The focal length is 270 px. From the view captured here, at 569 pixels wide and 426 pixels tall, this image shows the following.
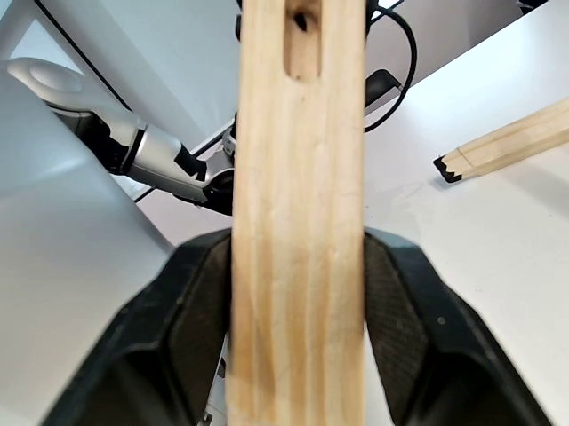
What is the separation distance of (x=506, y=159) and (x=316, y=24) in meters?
0.263

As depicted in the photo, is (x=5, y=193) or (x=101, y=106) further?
(x=101, y=106)

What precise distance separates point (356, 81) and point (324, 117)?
0.050ft

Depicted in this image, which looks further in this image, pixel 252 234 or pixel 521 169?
pixel 521 169

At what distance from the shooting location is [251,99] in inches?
3.36

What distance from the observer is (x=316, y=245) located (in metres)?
0.081

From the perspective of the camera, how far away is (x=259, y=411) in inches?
3.13

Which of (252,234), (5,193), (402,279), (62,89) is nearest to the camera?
(402,279)

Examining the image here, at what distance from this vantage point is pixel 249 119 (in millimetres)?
85

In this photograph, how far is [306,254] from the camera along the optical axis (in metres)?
0.081

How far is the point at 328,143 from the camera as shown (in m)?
0.085

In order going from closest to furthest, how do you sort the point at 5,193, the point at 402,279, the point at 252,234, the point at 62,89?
the point at 402,279
the point at 252,234
the point at 5,193
the point at 62,89

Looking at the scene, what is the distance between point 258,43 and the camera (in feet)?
0.282

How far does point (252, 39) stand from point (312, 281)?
0.259 ft

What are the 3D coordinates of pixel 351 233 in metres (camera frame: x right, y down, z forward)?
(0.019, 0.002, 0.081)

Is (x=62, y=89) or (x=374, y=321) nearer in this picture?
(x=374, y=321)

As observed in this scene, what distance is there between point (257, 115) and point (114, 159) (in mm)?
274

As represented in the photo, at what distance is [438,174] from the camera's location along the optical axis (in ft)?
1.075

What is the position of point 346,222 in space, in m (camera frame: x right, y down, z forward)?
(0.018, -0.001, 0.082)

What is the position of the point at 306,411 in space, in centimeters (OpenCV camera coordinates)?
(0.5, 5.5, 8.0)

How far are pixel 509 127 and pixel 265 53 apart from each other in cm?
28.9

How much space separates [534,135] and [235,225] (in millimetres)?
303

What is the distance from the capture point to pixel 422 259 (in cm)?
6.8
